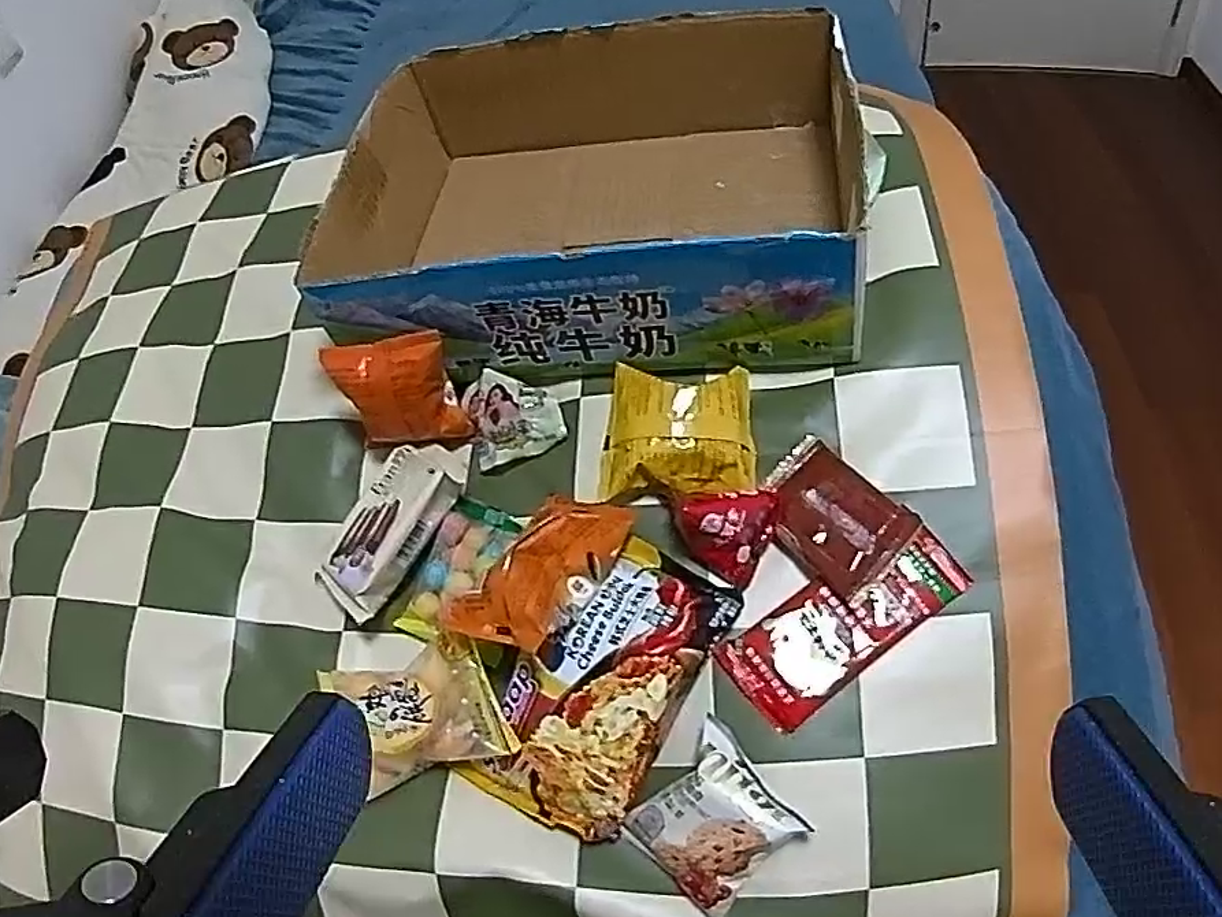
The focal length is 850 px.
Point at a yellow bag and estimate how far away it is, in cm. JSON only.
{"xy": [682, 430], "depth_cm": 46.3}
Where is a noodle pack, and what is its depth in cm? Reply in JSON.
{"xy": [613, 697], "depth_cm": 41.2}
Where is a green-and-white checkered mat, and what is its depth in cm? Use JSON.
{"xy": [166, 382], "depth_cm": 55.3}
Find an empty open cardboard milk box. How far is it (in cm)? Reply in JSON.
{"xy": [604, 334], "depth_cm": 47.9}
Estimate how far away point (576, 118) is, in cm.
61.6
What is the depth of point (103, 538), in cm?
48.4
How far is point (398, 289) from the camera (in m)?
0.447
